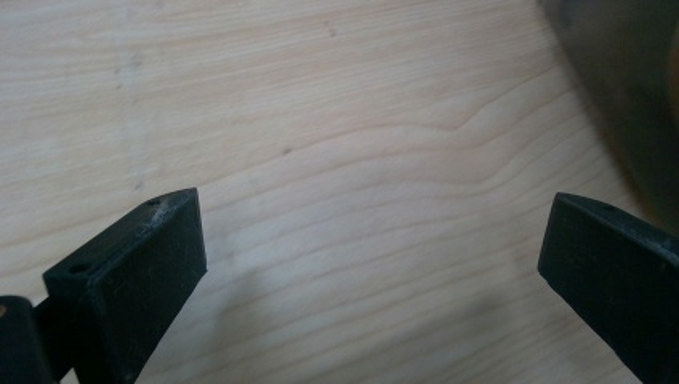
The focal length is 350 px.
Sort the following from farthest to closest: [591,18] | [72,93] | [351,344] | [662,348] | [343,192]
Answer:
[591,18] → [72,93] → [343,192] → [351,344] → [662,348]

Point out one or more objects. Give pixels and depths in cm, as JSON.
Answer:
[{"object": "box wall", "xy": [633, 88], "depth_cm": 14.7}]

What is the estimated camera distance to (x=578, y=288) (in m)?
0.076

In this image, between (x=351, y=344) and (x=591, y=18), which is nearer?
(x=351, y=344)

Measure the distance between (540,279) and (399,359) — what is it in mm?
52

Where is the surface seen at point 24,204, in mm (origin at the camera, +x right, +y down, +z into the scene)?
(-111, 4, 121)

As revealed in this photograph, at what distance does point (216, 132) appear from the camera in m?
0.136

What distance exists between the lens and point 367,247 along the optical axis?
0.374 ft

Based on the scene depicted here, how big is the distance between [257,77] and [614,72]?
0.157 metres

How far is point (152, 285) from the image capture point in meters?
0.067

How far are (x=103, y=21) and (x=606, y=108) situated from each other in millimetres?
234

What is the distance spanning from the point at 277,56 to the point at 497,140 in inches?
3.97

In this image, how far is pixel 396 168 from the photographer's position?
128mm

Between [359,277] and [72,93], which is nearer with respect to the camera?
[359,277]

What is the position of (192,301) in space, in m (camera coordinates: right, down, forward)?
(-0.045, 0.033, 0.106)

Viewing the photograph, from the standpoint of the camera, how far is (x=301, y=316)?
10.4 cm

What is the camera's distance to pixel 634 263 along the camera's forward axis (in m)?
0.063

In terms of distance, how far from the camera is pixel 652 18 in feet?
0.555
